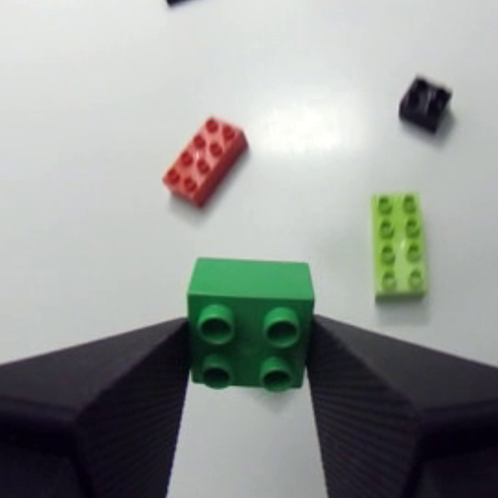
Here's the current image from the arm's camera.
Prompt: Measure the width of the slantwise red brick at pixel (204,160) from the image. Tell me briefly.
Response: I'd estimate 39 mm.

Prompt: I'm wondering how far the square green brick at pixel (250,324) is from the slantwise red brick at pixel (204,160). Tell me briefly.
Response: They're about 204 mm apart.

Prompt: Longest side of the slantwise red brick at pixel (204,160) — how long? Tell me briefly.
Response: It measures roughly 66 mm.

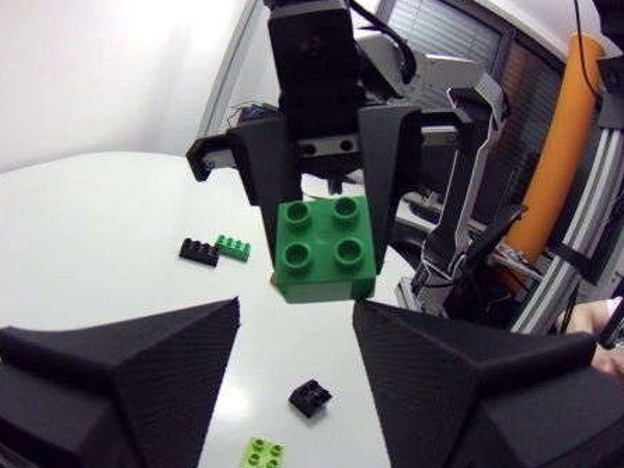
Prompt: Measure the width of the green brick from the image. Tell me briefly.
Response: I'd estimate 30 mm.

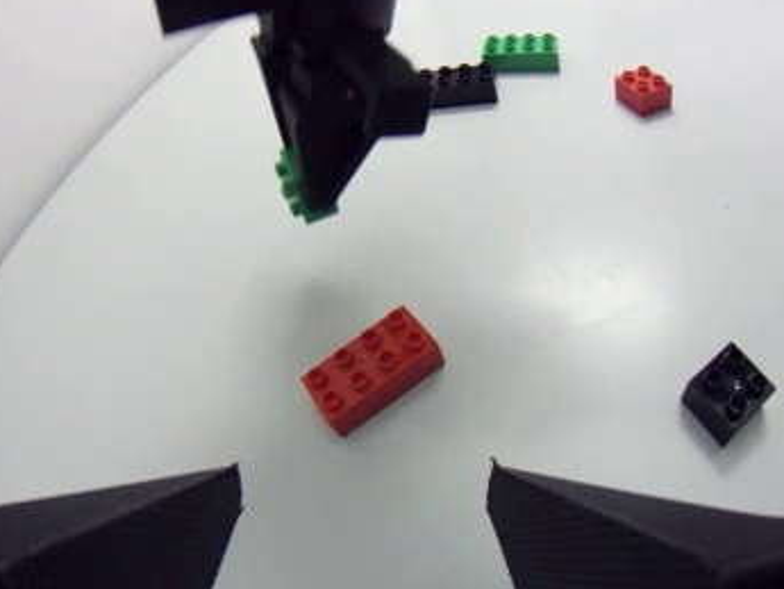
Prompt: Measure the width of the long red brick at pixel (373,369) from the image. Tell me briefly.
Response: I'd estimate 37 mm.

